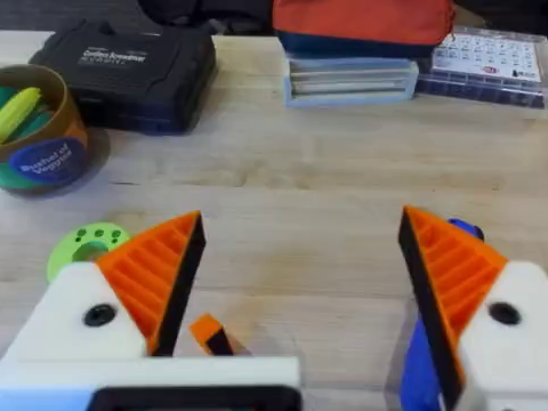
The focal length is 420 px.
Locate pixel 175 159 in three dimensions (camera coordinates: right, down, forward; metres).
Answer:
(-0.127, -0.060, 0.547)

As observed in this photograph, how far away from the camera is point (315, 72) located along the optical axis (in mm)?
558

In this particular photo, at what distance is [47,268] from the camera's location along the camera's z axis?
0.467 meters

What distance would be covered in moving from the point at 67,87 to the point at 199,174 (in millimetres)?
177

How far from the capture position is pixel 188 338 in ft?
1.363

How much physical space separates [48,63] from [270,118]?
30.2 cm

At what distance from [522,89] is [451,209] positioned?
0.716 feet

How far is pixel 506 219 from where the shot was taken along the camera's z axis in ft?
1.545

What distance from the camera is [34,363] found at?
10.4 cm

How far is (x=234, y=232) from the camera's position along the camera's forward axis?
0.481 metres

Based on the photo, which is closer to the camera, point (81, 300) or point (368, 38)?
point (81, 300)

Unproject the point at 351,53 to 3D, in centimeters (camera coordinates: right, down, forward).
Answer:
(10.4, -20.6, 55.7)

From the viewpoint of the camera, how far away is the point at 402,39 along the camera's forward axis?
1.756 ft

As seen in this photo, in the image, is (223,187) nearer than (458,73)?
Yes

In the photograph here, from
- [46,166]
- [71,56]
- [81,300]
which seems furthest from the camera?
[71,56]

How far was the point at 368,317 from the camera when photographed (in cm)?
41.7

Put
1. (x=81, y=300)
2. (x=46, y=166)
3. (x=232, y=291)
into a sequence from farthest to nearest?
(x=46, y=166), (x=232, y=291), (x=81, y=300)

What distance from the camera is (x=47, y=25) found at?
238.3 centimetres

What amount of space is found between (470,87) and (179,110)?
0.399 m

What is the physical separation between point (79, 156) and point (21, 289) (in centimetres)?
16.3

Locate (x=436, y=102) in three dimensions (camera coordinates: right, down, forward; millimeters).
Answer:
(233, -148, 584)

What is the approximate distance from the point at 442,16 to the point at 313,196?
0.288m

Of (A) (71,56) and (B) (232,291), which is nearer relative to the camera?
(B) (232,291)
